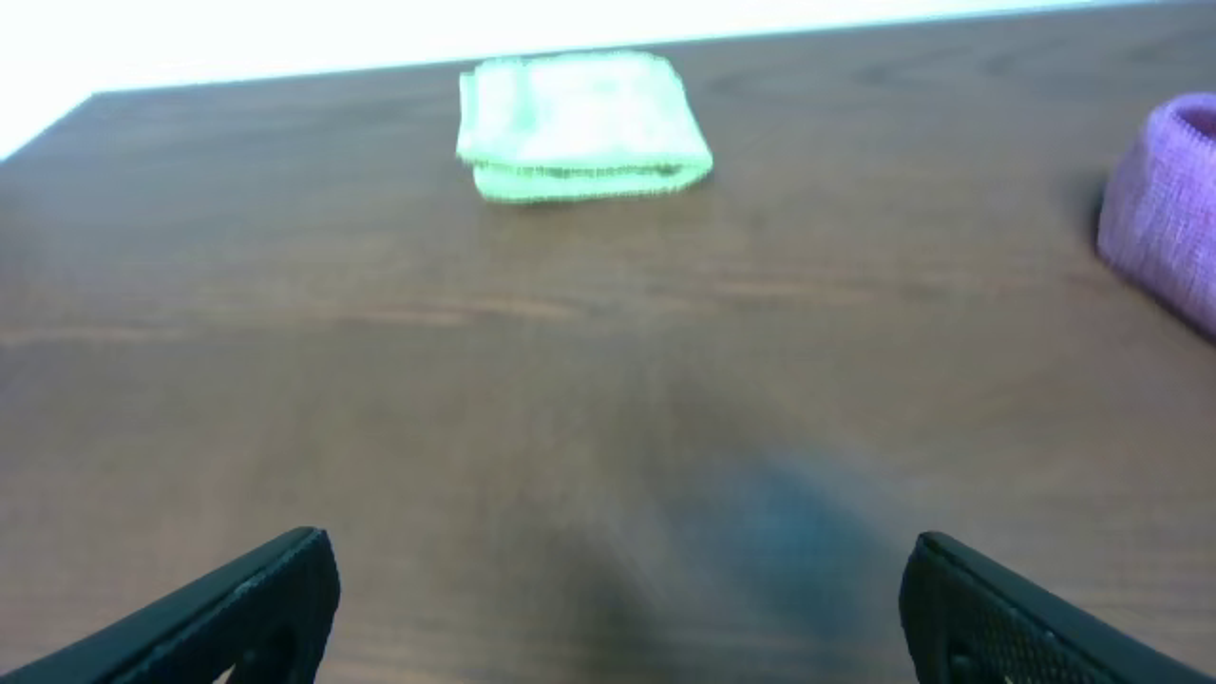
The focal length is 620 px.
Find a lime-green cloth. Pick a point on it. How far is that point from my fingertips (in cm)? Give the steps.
Where the fingertips would meet: at (606, 561), depth ≈ 9.5 cm
Lime-green cloth: at (580, 132), depth ≈ 38.0 cm
Ahead = object depth − fingertip depth = 38.0 − 9.5 = 28.5 cm
Right of the fingertips ≈ -1.9 cm
Down from the fingertips ≈ -16.4 cm
Distance = √(ahead² + right² + down²) = √(28.5² + (-1.9)² + (-16.4)²) = 32.9 cm
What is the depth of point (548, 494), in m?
0.249
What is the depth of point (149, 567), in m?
0.243
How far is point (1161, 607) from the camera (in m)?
0.198
